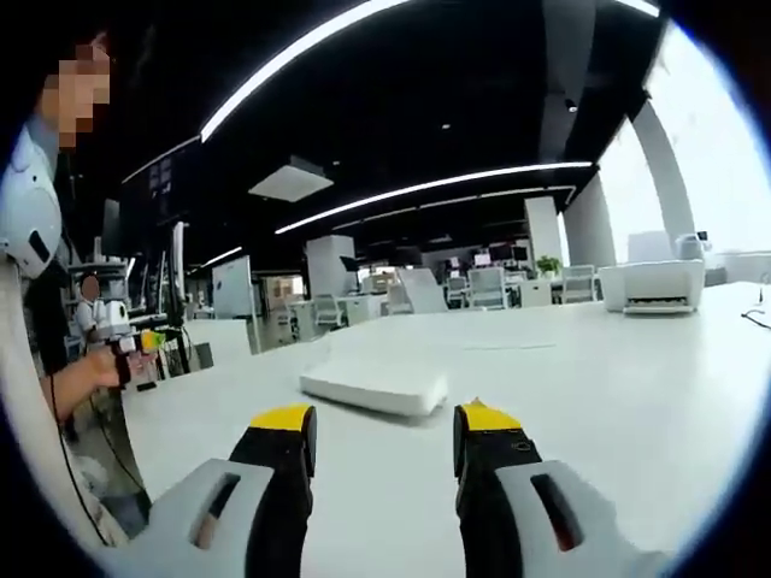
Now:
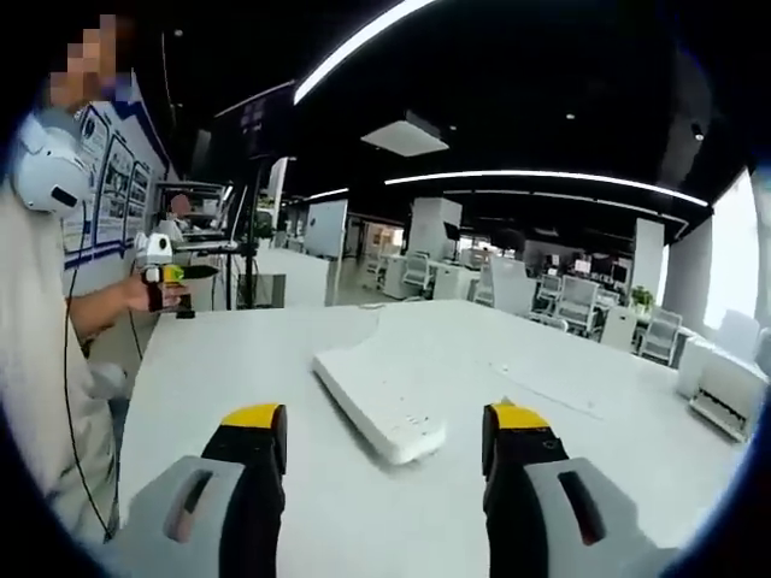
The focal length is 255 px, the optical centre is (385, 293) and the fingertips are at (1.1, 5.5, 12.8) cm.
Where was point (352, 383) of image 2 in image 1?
[351, 378]
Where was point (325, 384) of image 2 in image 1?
[323, 396]
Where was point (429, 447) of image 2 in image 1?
[441, 391]
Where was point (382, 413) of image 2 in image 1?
[391, 384]
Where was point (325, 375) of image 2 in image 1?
[321, 386]
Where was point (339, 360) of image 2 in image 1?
[324, 371]
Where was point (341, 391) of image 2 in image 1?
[346, 388]
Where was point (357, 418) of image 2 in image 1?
[370, 400]
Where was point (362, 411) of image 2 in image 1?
[374, 390]
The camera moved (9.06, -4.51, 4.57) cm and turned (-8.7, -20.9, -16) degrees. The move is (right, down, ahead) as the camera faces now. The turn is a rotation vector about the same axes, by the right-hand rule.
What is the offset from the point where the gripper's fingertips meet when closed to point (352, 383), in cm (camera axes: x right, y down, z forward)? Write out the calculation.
In image 1: (351, 378)
Lens distortion: small
With the camera's turn undone = (351, 378) rotated by (8.7, 20.9, 16) degrees = (427, 338)
Disparity in x = 427 − 352 = 75 px
Pixels from centre = 427 − 385 = 42 px
Depth = (focal length × move right − pixels from centre × move ahead) / disparity = (255 × 9.06 − 42 × 4.57) / 75 = (2310.3 − 191.94) / 75 = 2118.36 / 75 = 28.2 cm
Right of the camera ≈ -3.9 cm
Down from the camera ≈ 10.6 cm
From the fingertips = (right, down, depth) − fingertips = (-3.9, 10.6, 28.2) − (1.1, 5.5, 12.8) = (-5.0, 5.1, 15.4) cm
Between the fingers? no
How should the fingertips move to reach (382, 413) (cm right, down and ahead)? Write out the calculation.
In image 1: (391, 384)
Lens distortion: small
With the camera's turn undone = (391, 384) rotated by (8.7, 20.9, 16) degrees = (464, 358)
Disparity in x = 464 − 382 = 82 px
Pixels from centre = 464 − 385 = 79 px
Depth = (focal length × move right − pixels from centre × move ahead) / disparity = (255 × 9.06 − 79 × 4.57) / 82 = (2310.3 − 361.03) / 82 = 1949.27 / 82 = 23.8 cm
Right of the camera ≈ -0.3 cm
Down from the camera ≈ 12.3 cm
From the fingertips = (right, down, depth) − fingertips = (-0.3, 12.3, 23.8) − (1.1, 5.5, 12.8) = (-1.4, 6.8, 11.0) cm
Between the fingers? no
